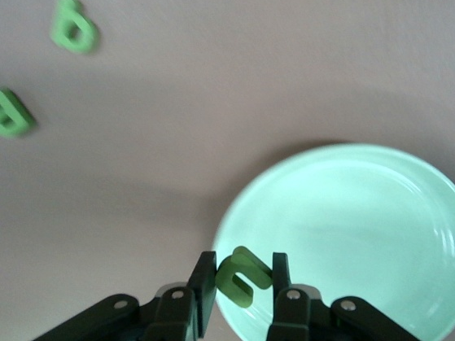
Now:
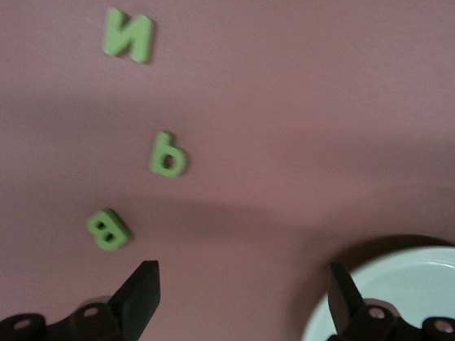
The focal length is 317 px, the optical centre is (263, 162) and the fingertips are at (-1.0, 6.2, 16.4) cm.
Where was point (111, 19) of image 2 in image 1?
out of view
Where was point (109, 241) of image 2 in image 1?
[6, 125]
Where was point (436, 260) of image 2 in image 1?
[351, 158]
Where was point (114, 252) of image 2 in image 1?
[13, 141]
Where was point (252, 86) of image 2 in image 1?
out of view
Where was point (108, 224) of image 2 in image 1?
[5, 105]
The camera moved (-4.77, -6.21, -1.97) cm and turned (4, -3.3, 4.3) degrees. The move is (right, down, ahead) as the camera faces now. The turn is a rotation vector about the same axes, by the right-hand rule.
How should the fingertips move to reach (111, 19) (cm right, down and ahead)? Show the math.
Match in image 1: out of view, so can't triangulate
Depth by eye: about 21.8 cm
Right of the camera: about -10.5 cm
Down from the camera: about -10.0 cm
Offset = (right, down, depth) - fingertips = (-10.5, -10.0, 21.8) - (-1.0, 6.2, 16.4) = (-9.5, -16.2, 5.4) cm
Is that point where the fingertips would close? no
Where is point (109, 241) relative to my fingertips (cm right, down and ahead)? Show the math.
Match in image 1: (6, 125)
Lens distortion: small
Corrected for the turn = (6, 125) rotated by (-4, 3.3, -4.3) degrees = (35, 166)
Parallax in y = 166 - 241 = -75 px
Pixels from centre = 166 - 162 = 4 px
Depth = (focal length * move down - pixels from centre * move ahead) / parallax = (317 * (-6.21) - 4 * (-1.97)) / (-75) = (-1968.57 - (-7.88)) / (-75) = -1960.69 / (-75) = 26.1 cm
Right of the camera = (x - centre x) * depth / focal length = (109 - 263) * 26.1 / 317 = -12.7 cm
Down from the camera = (y - centre y) * depth / focal length = (241 - 162) * 26.1 / 317 = 6.5 cm
Offset = (right, down, depth) - fingertips = (-12.7, 6.5, 26.1) - (-1.0, 6.2, 16.4) = (-11.7, 0.3, 9.7) cm
Is that point where the fingertips would close? no
